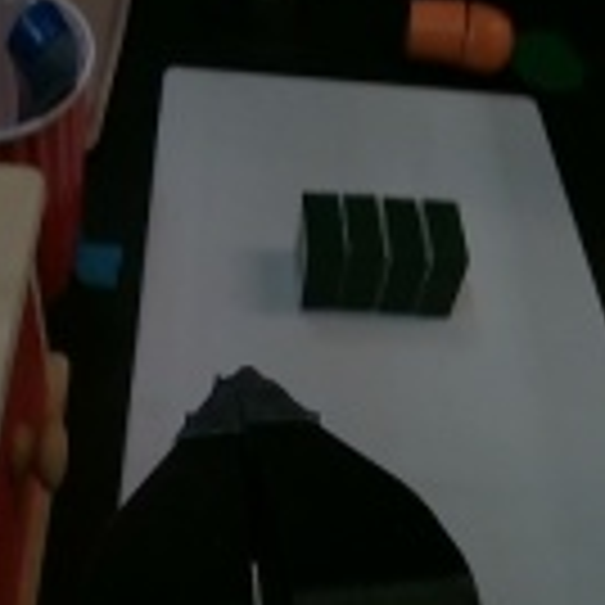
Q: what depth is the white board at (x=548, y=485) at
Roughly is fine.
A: The white board at (x=548, y=485) is at a depth of 0.37 m.
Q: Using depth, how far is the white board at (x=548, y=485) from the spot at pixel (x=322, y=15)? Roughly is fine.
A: From the white board at (x=548, y=485) to the spot at pixel (x=322, y=15) it is 0.32 m.
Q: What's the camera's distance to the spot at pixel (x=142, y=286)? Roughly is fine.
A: The distance from the camera to the spot at pixel (x=142, y=286) comes out to 0.40 m.
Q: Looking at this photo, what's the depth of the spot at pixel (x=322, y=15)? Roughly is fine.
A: The distance from the camera to the spot at pixel (x=322, y=15) comes out to 0.56 m.
